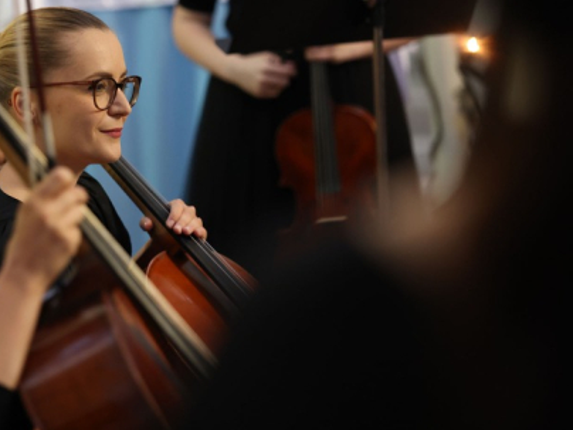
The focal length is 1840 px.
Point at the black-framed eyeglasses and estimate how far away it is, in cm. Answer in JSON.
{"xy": [107, 90], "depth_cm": 268.1}
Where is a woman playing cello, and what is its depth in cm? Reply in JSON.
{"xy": [77, 129], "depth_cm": 265.3}
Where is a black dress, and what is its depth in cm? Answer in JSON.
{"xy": [236, 112], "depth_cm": 334.2}
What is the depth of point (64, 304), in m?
2.050
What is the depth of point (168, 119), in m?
3.829
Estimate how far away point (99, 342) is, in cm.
199.2
